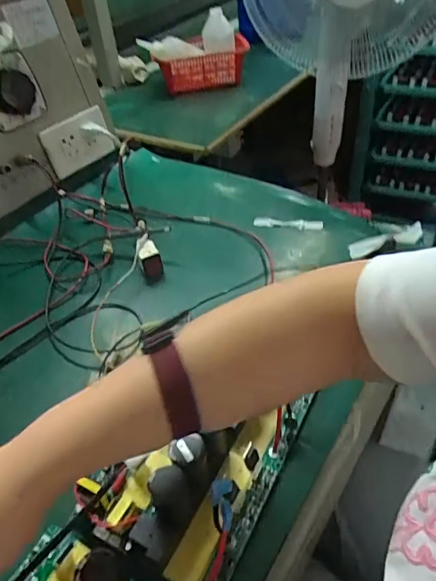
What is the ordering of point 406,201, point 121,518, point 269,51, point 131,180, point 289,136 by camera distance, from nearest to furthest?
point 121,518 → point 131,180 → point 269,51 → point 289,136 → point 406,201

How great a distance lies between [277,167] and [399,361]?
3.570 feet

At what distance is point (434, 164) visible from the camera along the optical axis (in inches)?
56.25

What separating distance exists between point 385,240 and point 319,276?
326 millimetres

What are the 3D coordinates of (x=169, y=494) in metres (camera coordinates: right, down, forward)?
(-0.038, 0.157, 0.360)

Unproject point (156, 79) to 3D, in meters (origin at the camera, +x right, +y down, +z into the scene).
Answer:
(-0.134, -0.464, 1.025)

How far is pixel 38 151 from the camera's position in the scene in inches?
26.76

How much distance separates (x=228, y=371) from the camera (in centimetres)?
30.1

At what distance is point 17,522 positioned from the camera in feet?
0.894

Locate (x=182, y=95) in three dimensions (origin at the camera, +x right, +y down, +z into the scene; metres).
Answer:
(-0.078, -0.432, 1.038)

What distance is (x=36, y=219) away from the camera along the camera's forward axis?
2.243ft

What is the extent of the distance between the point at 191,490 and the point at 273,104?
83.3 cm

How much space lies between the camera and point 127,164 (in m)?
0.788

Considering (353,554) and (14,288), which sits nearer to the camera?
(353,554)

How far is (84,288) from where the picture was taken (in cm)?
59.2

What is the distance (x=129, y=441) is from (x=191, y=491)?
10.6cm

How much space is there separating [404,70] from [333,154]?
1.053 feet

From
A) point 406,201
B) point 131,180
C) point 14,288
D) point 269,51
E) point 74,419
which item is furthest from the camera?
point 406,201

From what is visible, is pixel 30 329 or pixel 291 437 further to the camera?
pixel 30 329

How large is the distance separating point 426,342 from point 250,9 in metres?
0.733

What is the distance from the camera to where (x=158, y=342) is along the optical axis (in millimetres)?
314

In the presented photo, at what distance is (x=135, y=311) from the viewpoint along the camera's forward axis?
22.14 inches
